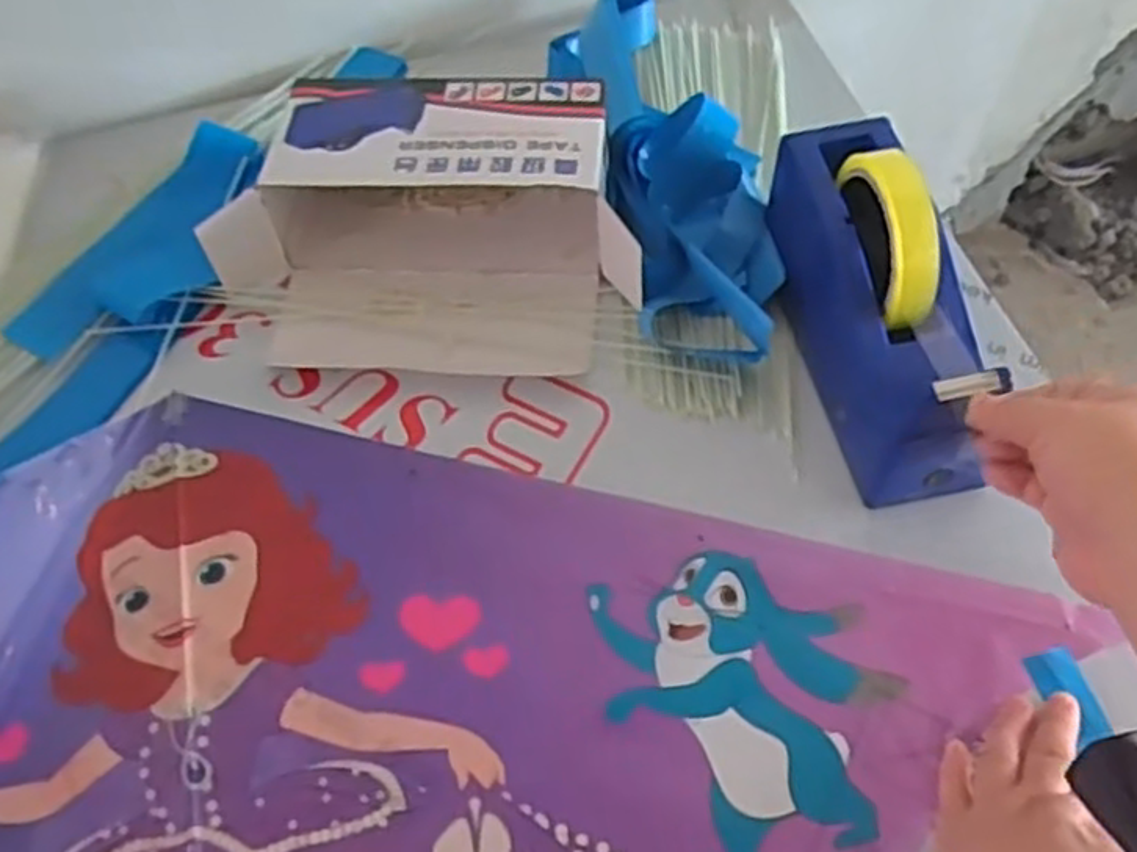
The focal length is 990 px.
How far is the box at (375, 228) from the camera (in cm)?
63.4
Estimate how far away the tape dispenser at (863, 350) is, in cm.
53.2
